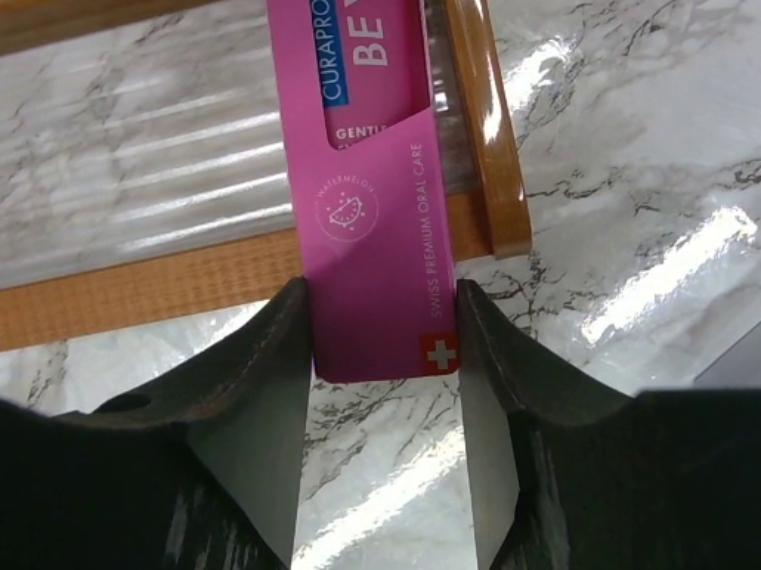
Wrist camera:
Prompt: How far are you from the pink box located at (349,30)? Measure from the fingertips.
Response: Estimated at 6.6 cm.

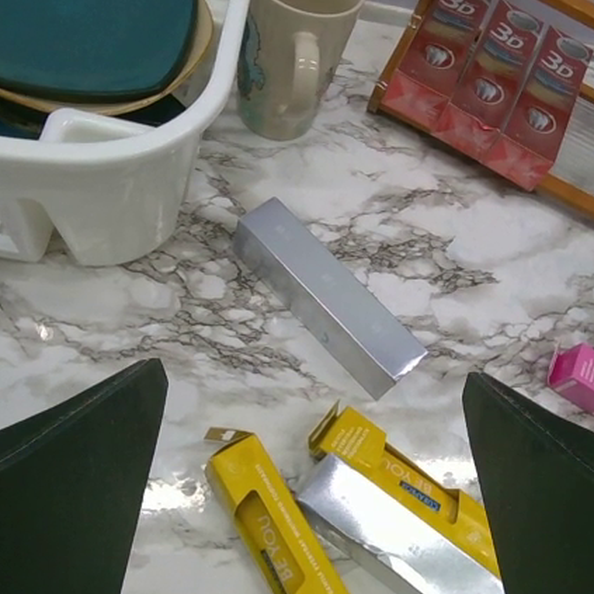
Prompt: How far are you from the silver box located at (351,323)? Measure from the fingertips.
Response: Estimated at 24.9 cm.

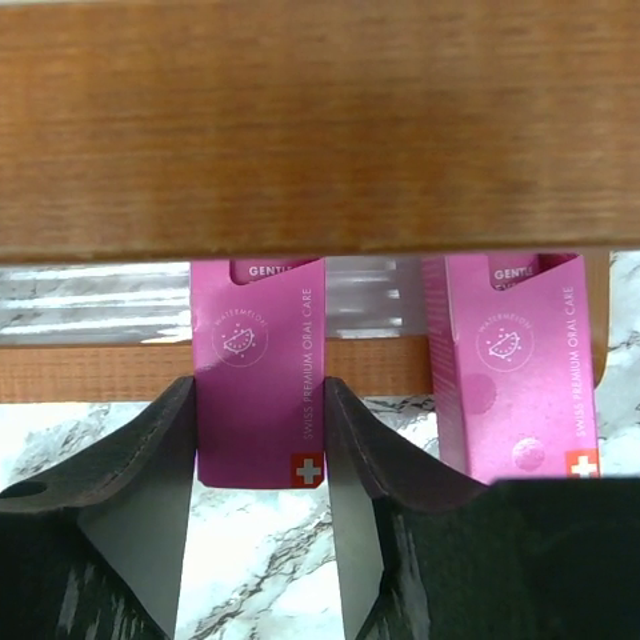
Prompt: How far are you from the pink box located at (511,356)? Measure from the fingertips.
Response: Estimated at 6.9 cm.

